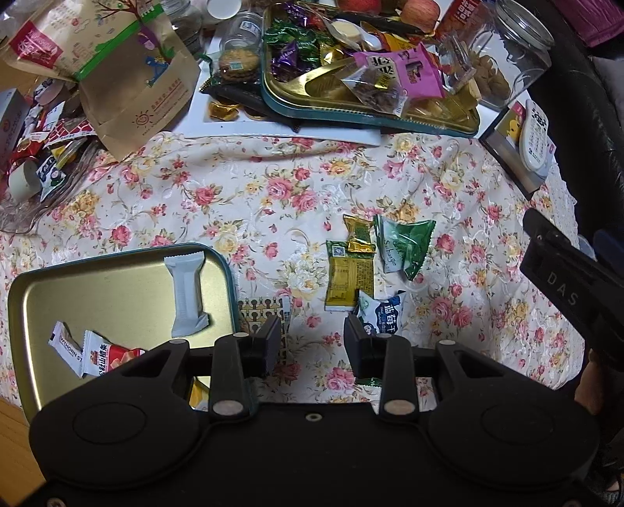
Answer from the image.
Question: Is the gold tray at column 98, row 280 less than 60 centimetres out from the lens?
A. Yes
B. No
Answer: A

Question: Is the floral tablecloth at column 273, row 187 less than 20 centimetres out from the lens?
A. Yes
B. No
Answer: B

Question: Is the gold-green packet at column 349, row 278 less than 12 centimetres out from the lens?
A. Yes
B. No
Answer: B

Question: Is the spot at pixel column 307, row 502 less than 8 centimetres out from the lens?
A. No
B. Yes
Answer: B

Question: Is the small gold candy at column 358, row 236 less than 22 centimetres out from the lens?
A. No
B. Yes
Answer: A

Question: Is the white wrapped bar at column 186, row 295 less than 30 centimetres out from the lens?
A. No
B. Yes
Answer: B

